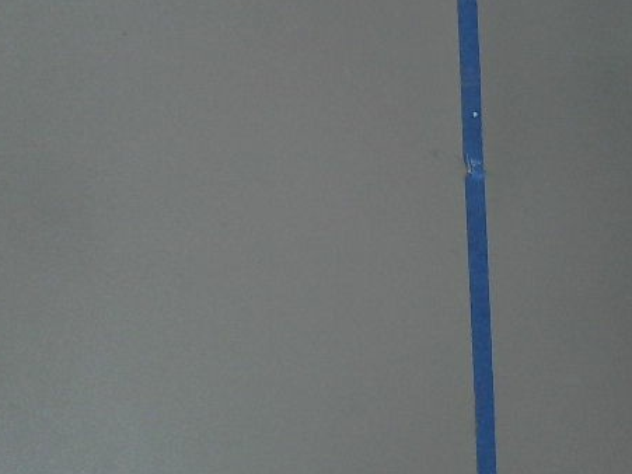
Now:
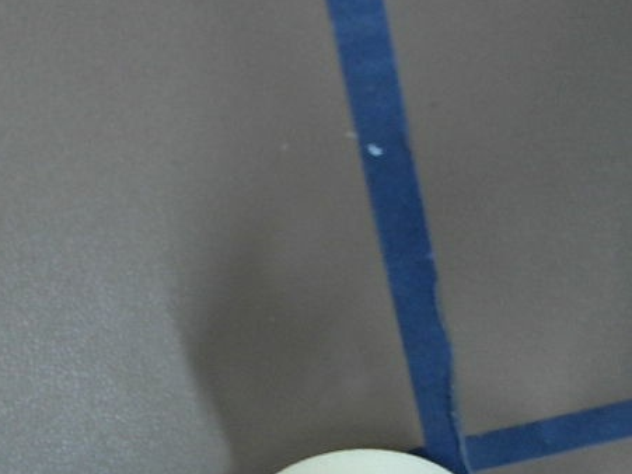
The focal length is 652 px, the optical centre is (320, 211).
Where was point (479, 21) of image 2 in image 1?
out of view
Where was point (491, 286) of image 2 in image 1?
out of view
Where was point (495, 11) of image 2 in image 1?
out of view
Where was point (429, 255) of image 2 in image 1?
out of view
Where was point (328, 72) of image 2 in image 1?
out of view
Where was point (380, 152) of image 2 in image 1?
out of view
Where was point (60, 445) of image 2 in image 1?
out of view
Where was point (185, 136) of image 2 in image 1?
out of view
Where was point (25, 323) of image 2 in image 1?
out of view
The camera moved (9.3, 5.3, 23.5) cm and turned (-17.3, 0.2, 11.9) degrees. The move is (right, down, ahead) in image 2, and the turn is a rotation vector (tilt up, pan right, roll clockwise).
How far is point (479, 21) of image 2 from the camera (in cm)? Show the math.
In image 1: out of view, so can't triangulate
Estimated depth ≈ 12.1 cm
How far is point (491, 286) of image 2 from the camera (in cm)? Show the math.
In image 1: out of view, so can't triangulate
Estimated depth ≈ 13.8 cm
